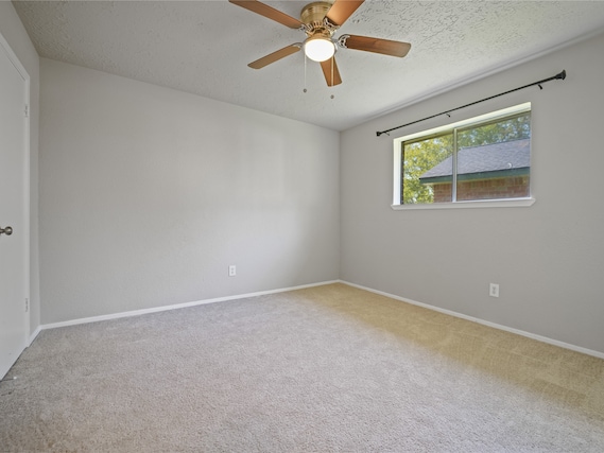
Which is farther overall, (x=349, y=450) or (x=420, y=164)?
(x=420, y=164)

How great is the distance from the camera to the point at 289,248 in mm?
4010

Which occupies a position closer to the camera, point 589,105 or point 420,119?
point 589,105

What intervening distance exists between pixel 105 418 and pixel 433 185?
3.43 meters

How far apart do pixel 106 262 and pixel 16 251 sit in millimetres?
793

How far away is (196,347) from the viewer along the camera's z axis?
225 centimetres

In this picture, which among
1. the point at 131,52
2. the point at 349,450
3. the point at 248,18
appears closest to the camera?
the point at 349,450

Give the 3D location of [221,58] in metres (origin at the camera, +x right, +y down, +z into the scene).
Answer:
(-0.69, -1.45, 2.49)

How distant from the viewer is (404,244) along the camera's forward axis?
3.44 metres

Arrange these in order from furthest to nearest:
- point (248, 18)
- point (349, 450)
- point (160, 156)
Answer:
1. point (160, 156)
2. point (248, 18)
3. point (349, 450)

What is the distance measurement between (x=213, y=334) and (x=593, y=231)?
122 inches

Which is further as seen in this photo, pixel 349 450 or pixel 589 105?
pixel 589 105

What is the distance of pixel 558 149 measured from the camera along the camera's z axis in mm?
2173

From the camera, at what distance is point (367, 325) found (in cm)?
267

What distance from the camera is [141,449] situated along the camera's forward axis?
125 centimetres

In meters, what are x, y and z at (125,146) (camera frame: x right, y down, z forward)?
(-1.74, -0.79, 2.91)

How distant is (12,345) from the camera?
1.97 metres

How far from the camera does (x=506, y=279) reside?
249 cm

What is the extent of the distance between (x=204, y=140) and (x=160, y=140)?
1.49 feet

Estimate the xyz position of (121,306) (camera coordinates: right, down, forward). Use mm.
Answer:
(-1790, 793, 2916)

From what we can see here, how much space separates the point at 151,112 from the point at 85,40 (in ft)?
2.57

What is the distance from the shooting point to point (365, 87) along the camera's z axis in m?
2.95

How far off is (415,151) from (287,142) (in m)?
1.70
